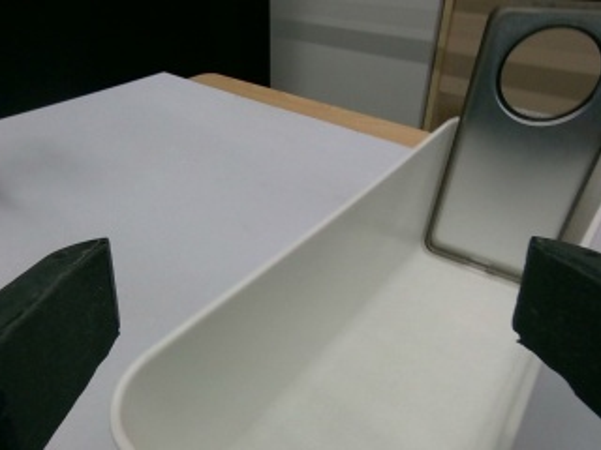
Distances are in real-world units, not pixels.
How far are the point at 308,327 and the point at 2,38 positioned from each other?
3.672 ft

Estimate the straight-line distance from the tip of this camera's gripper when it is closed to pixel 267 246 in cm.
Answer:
20.4

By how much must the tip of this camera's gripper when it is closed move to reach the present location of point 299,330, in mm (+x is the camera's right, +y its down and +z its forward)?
(-3, 44, 90)

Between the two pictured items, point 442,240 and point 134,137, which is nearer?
point 442,240

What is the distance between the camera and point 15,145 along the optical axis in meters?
0.470

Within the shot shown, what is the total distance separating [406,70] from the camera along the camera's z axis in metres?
1.476

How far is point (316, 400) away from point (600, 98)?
0.224 meters

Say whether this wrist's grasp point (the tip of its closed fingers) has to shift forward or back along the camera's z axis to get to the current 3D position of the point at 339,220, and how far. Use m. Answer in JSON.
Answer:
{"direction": "forward", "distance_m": 0.079}

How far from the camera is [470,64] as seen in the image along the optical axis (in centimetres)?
136.4

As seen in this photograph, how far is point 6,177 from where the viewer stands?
40.7cm

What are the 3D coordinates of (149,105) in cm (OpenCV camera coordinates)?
(-21.8, -17.2, 57.5)

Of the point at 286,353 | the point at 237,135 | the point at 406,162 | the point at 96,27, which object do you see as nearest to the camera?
the point at 286,353

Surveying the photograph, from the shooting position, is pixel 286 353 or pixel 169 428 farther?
pixel 286 353

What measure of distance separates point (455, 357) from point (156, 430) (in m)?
0.167

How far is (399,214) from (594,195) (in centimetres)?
10.8

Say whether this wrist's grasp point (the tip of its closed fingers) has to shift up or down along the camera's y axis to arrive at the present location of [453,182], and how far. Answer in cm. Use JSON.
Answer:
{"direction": "up", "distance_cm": 3.8}

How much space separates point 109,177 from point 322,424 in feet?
1.073

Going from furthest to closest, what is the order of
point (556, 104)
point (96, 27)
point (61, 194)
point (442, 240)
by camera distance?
1. point (556, 104)
2. point (96, 27)
3. point (61, 194)
4. point (442, 240)

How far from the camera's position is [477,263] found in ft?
0.962

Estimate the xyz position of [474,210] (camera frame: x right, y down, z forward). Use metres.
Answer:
(0.118, -0.010, 0.286)

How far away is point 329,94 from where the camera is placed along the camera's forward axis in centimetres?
170.9

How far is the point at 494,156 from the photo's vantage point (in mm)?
267

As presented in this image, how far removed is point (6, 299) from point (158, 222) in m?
0.291

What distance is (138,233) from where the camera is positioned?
32.9 cm

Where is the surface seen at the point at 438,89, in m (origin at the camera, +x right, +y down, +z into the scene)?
(0.483, -0.479, 1.460)

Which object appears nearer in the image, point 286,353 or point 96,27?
point 286,353

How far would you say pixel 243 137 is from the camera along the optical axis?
0.478 metres
